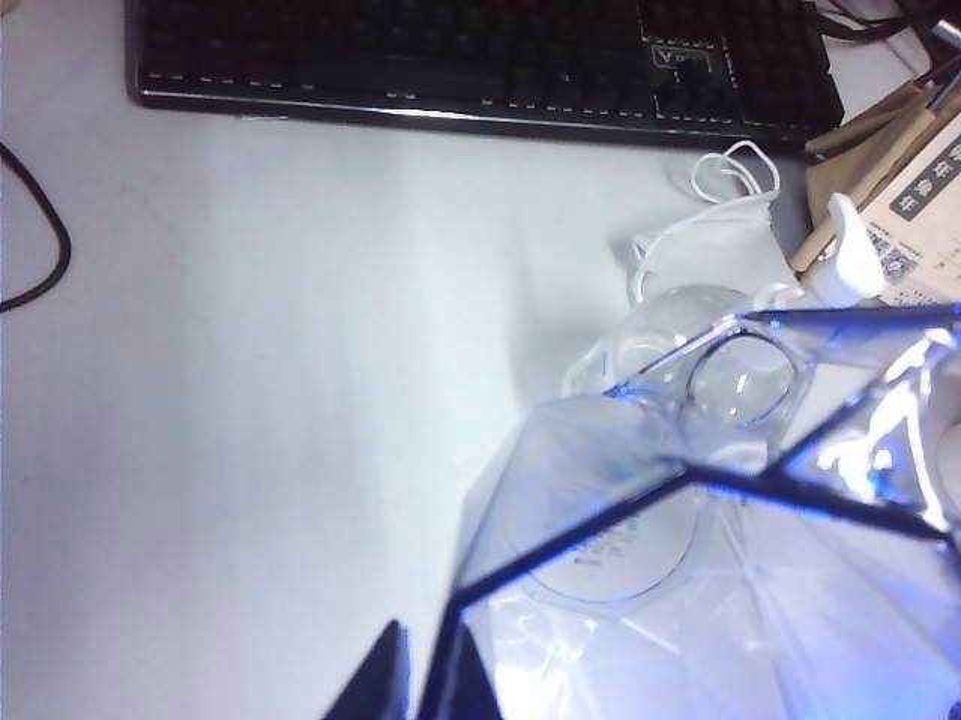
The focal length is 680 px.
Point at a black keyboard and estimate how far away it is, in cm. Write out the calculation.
Pixel: (625, 71)
Endpoints: (129, 73), (828, 73)
Apparent size = 828 - 129 = 699 px
Actual size ≈ 43.6 cm
Distance = focal length * actual size / apparent size = 680 * 43.6 / 699 = 42.4 cm
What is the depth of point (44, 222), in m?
0.319
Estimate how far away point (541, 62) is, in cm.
40.4
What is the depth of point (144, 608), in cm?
27.4
